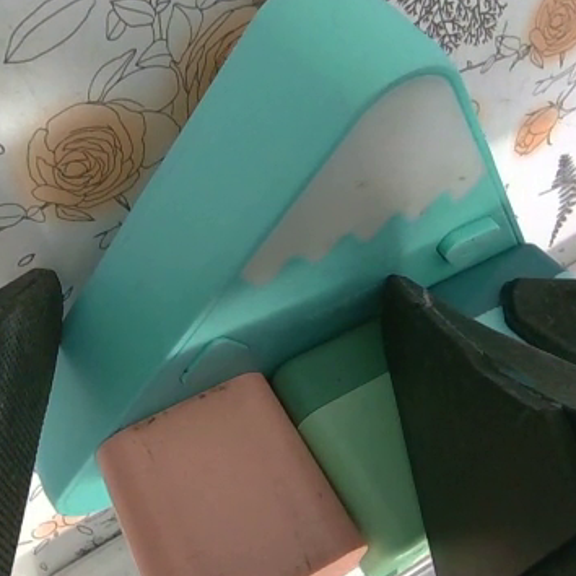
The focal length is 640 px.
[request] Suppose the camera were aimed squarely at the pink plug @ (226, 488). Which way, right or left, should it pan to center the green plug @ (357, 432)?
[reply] right
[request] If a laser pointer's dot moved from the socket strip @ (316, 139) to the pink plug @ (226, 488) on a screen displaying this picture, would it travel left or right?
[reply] left
